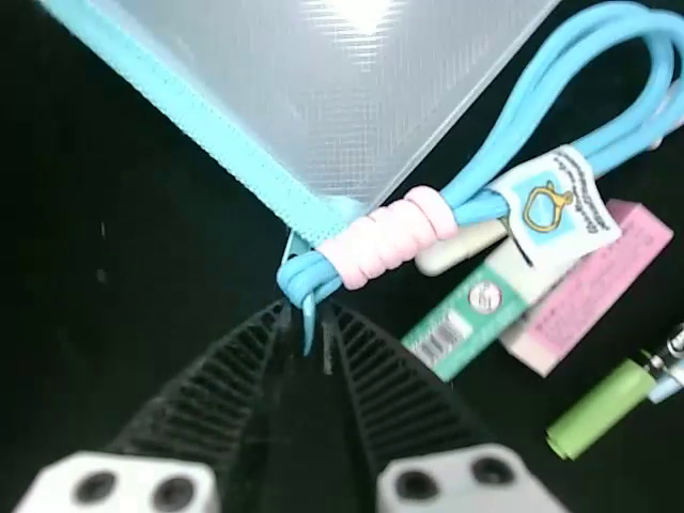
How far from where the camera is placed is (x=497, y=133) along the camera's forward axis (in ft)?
0.45

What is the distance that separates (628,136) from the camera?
0.14 meters

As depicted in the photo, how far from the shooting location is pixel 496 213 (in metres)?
0.14

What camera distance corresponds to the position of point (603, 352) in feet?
0.56

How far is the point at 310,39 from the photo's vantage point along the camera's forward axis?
0.15 metres

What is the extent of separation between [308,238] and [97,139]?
0.08m

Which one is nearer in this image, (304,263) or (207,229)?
(304,263)

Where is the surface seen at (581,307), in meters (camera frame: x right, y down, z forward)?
(0.075, 0.017, 0.148)

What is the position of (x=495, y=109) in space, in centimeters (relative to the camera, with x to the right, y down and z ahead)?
(5.1, -4.5, 15.6)

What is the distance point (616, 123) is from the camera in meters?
0.14

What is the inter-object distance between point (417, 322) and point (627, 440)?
0.09 metres

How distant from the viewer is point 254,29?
151 millimetres

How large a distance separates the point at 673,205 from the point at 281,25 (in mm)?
140

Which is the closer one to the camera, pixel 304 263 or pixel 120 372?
pixel 304 263

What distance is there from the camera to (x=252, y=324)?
11.8cm

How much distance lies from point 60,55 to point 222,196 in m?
0.07

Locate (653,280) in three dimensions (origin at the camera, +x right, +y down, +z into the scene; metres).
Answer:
(0.108, 0.010, 0.166)

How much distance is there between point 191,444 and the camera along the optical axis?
0.09 m

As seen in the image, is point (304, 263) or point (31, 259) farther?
point (31, 259)

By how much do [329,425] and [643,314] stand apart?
11.5 centimetres

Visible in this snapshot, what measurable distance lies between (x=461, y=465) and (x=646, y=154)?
13.2 cm
